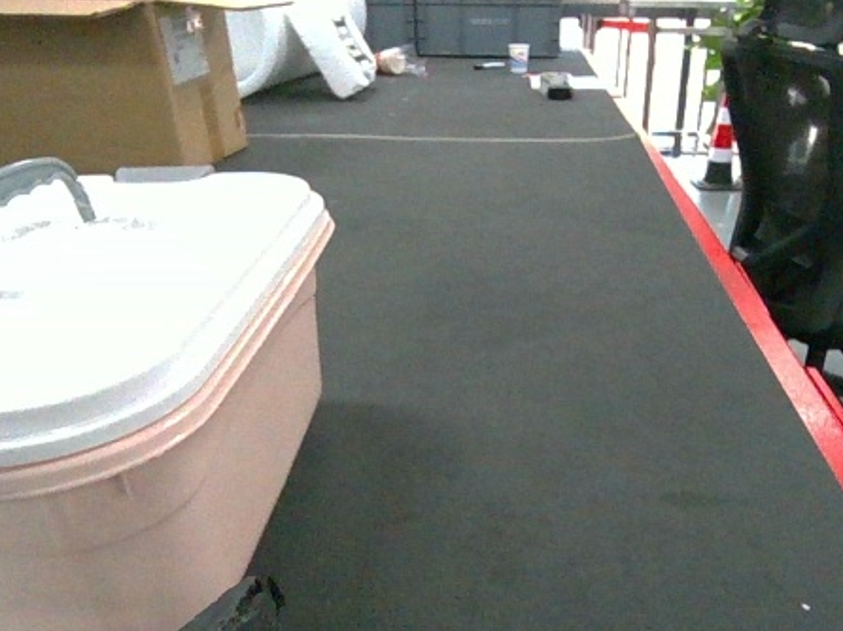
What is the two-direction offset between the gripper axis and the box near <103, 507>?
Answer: You'd move 15.9 centimeters to the left and 9.3 centimeters down.
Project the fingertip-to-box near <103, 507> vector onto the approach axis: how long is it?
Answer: 14.5 centimeters ahead.
